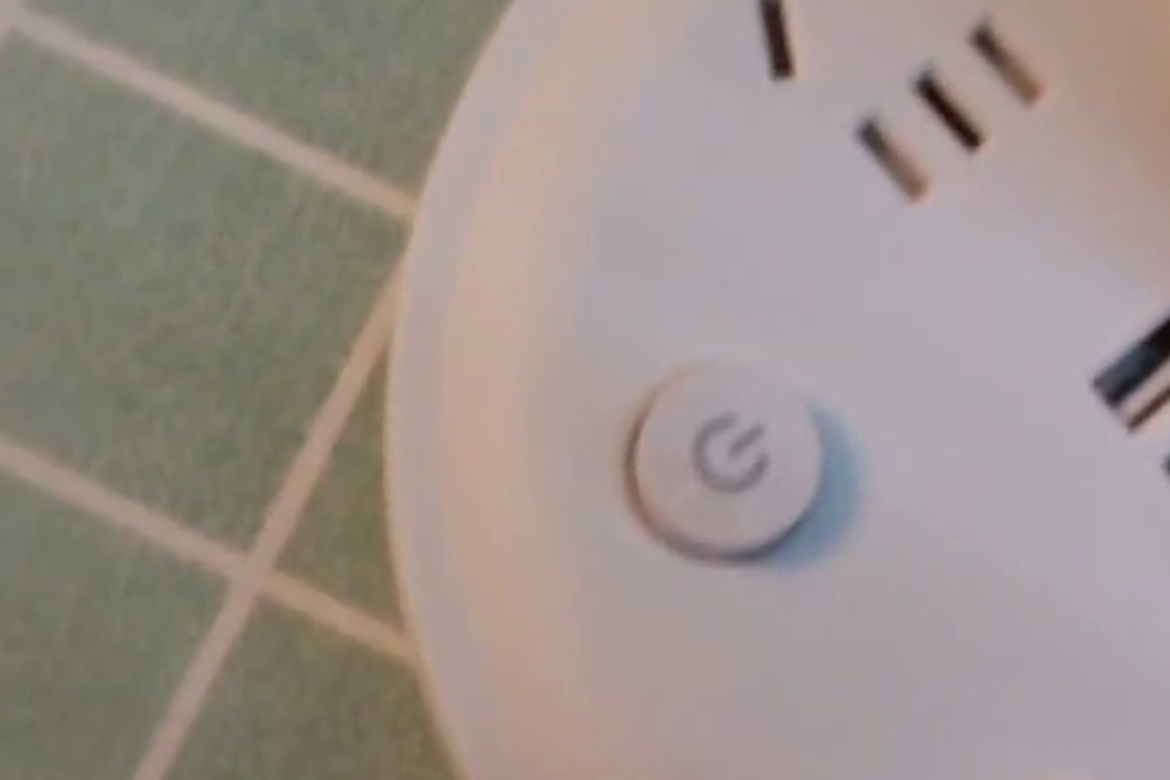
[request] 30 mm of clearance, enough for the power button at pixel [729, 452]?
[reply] yep
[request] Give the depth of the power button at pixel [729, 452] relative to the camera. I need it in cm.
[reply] around 14.8 cm
